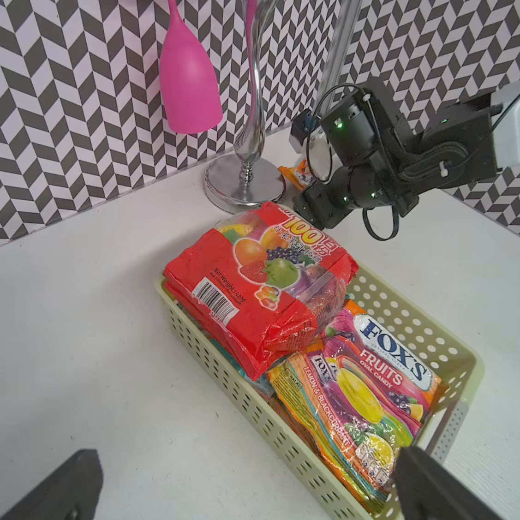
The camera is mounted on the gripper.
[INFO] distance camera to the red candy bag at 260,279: 31.1 cm
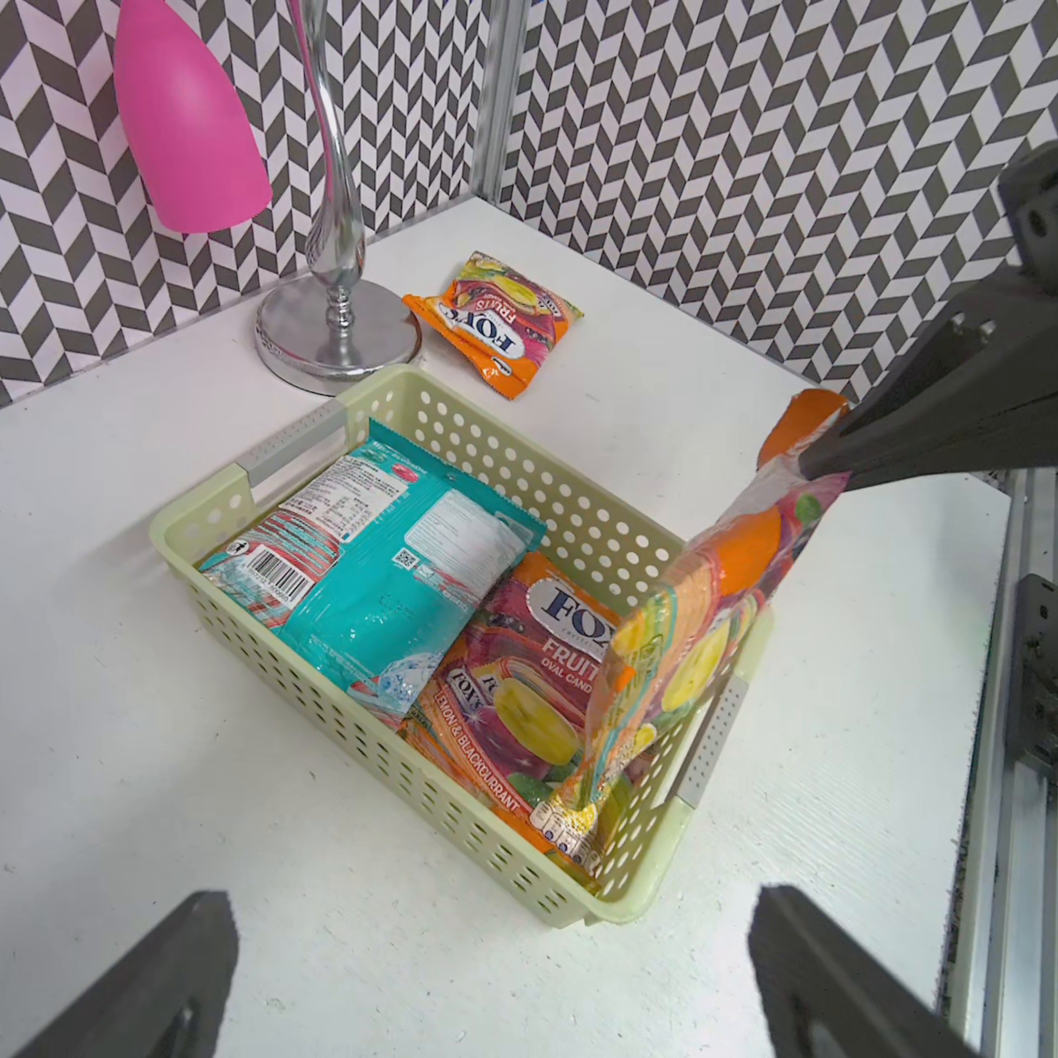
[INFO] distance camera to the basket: 40.6 cm
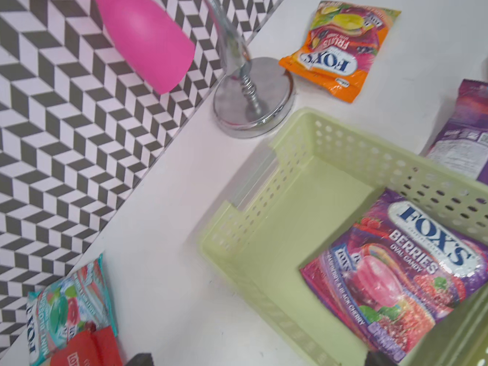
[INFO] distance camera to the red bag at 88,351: 33.8 cm
